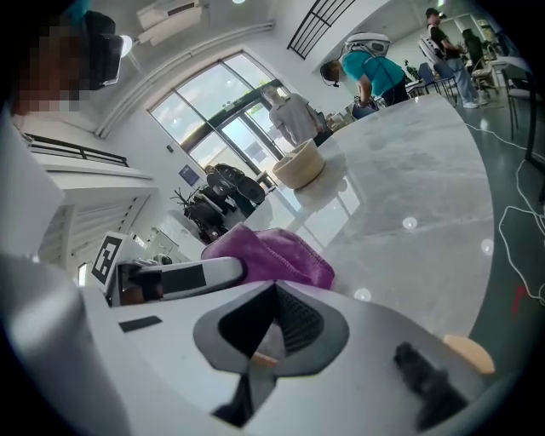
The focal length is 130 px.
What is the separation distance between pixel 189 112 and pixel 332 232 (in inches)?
166.66

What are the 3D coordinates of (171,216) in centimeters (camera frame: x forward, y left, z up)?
(222.2, 213.5, 0.0)

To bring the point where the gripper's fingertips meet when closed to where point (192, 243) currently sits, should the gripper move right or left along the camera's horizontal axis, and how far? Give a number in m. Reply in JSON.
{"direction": "left", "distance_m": 1.716}

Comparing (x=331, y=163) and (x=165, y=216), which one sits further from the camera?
(x=165, y=216)

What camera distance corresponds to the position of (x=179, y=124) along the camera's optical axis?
2.402 m

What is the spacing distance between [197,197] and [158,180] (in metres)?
1.204

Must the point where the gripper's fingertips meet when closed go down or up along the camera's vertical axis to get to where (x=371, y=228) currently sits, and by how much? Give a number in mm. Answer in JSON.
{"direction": "up", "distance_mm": 39}

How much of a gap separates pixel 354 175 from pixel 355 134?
33.8 cm

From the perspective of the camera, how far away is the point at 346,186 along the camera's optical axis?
0.762 feet

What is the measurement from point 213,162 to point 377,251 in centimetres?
353.8

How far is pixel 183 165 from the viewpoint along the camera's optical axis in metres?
2.464

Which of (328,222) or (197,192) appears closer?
(328,222)

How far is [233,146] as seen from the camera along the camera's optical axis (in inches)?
117.30

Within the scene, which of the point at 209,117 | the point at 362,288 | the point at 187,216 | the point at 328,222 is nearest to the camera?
the point at 362,288

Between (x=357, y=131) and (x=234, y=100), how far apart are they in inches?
151.35

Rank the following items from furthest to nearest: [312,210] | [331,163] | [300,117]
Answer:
[300,117]
[331,163]
[312,210]

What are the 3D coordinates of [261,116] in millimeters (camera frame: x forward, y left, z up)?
(3023, 393, 2806)

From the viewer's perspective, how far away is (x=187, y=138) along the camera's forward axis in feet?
8.374

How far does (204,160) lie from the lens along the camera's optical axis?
2.824 metres

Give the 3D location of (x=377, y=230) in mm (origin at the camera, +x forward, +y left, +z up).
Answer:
(126, -120, -16)

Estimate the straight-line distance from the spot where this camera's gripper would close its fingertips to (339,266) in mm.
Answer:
84

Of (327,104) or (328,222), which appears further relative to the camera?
(327,104)

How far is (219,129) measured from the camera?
2784 millimetres

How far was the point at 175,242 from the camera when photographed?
2305 millimetres

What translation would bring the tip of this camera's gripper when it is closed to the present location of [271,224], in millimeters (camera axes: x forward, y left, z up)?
(255, 4, 31)

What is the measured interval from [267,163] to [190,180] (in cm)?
200.9

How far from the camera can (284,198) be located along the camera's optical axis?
1.441 feet
